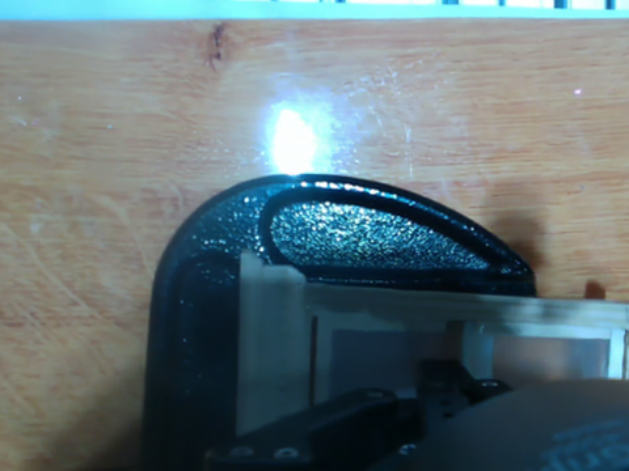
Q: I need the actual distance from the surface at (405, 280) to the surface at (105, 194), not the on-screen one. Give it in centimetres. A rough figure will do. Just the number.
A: 12
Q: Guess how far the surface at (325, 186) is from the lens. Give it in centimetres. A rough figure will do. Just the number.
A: 21
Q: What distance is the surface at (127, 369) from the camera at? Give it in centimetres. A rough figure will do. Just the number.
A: 23
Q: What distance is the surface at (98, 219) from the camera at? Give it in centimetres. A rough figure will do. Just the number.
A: 23
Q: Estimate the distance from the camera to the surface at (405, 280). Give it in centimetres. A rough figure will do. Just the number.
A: 22
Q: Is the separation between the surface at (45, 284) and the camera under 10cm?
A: no
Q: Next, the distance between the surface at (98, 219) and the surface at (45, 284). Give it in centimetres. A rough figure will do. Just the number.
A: 3
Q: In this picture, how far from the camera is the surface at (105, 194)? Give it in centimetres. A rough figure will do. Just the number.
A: 23
